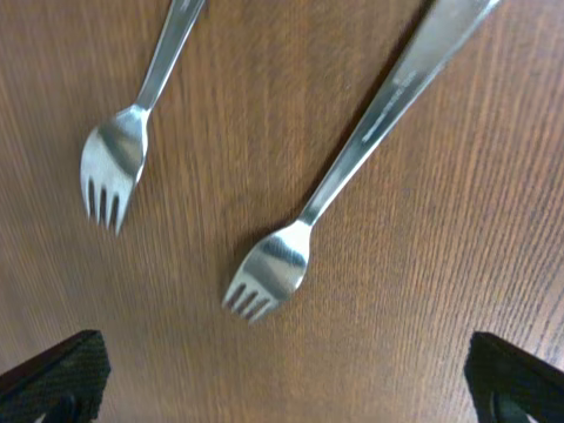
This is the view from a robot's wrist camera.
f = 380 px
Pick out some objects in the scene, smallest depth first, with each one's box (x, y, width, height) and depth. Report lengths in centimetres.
silver metal fork: [80, 0, 124, 235]; 16.3 cm
silver metal fork: [223, 0, 275, 323]; 17.8 cm

